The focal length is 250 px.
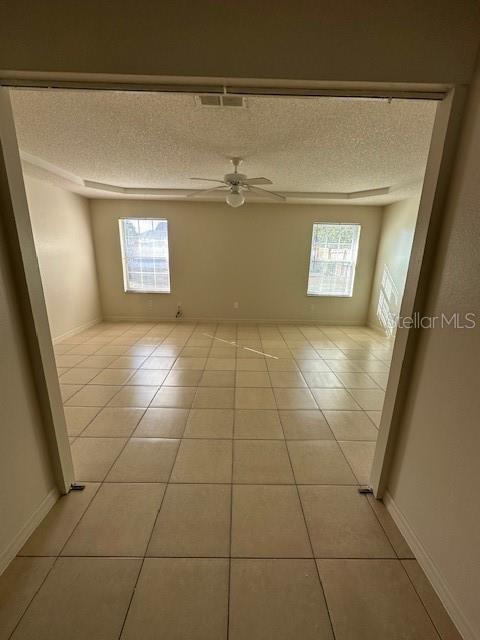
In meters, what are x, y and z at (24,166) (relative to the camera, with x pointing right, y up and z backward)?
(-2.70, 1.92, -3.12)

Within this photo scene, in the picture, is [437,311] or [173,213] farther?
[173,213]

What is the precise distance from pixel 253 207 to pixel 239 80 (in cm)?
413

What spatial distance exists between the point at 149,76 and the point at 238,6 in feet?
1.35

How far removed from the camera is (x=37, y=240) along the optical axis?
11.7ft

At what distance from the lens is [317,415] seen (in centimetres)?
225

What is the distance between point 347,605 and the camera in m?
1.00

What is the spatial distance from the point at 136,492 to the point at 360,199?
16.7 feet

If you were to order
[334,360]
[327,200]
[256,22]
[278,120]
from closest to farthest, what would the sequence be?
[256,22] < [278,120] < [334,360] < [327,200]

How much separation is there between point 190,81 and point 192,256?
420 centimetres

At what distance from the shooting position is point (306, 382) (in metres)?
2.87

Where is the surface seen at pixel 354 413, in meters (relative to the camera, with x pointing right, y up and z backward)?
(1.06, -0.86, -2.30)

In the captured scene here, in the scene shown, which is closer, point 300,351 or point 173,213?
point 300,351

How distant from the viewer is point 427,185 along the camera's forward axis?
110 cm

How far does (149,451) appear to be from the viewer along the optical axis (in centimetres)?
179

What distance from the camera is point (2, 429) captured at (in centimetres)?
109

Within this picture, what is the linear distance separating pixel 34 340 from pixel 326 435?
2.04 m

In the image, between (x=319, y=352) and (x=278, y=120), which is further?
(x=319, y=352)

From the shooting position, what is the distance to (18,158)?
1108mm

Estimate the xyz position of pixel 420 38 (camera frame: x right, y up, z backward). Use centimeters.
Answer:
(68, 106, -94)

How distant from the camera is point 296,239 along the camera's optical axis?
508cm

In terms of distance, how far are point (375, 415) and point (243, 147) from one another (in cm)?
293

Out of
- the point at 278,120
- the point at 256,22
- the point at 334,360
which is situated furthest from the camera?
the point at 334,360
